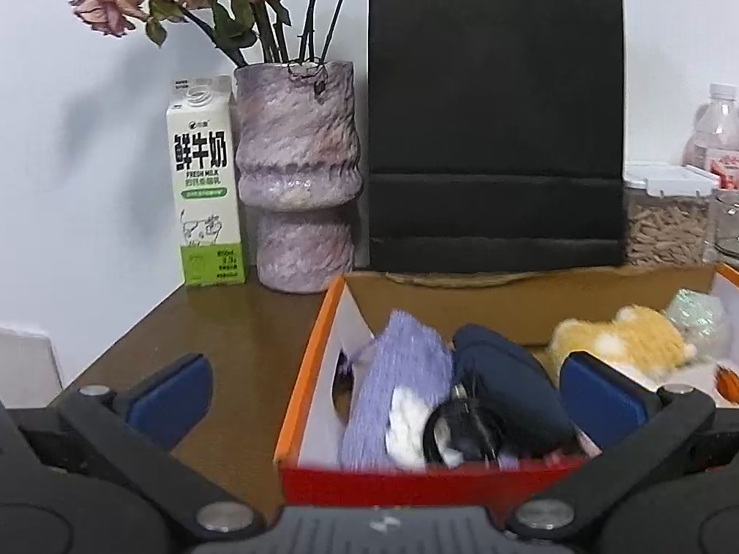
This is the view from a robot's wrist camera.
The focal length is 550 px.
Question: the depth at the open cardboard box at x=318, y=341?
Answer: Around 31.6 centimetres.

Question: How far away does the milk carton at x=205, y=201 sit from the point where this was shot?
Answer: Around 58.6 centimetres.

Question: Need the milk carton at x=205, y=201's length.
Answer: Around 23.7 centimetres.

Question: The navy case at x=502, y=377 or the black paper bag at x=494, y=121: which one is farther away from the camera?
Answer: The black paper bag.

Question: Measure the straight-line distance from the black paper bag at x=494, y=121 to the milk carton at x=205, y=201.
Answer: Around 32.2 centimetres.

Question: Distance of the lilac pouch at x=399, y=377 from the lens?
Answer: Around 31.8 centimetres.

